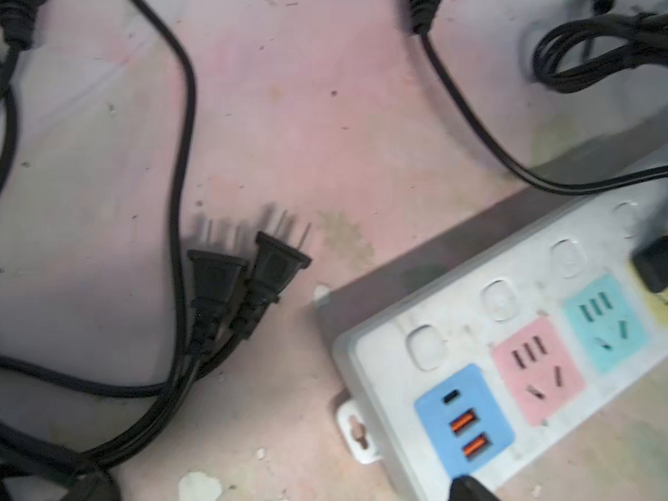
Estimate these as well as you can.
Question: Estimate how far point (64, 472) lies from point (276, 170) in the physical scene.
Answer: around 15.0 cm

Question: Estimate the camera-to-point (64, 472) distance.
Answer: around 13.0 cm

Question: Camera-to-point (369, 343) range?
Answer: around 15.8 cm

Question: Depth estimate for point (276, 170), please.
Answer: around 19.2 cm

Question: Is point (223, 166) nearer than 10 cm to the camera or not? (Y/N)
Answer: N

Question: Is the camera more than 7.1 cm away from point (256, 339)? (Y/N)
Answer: Y

